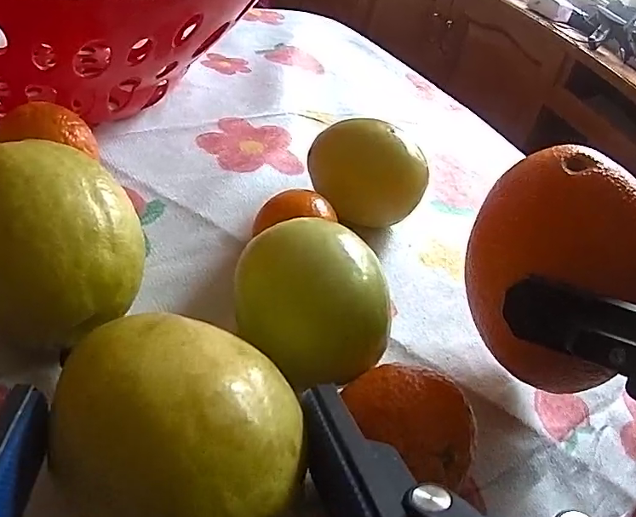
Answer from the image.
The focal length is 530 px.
Does pixel (x=108, y=157) appear closer to the camera than pixel (x=201, y=391) in this picture?
No
So how far away from us is the yellow-green guava at (x=178, y=446) in this picture? Tell me briefly.
About 0.084 metres from the camera.
How far is pixel (x=567, y=269) from me, looking through this camera? Tell me briefly.
Close to 0.131 metres.
What distance separates the yellow-green guava at (x=178, y=446) from pixel (x=201, y=391)? Tell me briefly.
Approximately 0.011 metres.
What's the depth to pixel (x=283, y=73)? Tell me briefly.
Estimated at 0.347 metres.
Report the depth value at pixel (x=187, y=401). Tell me briefly.
About 0.088 metres from the camera.
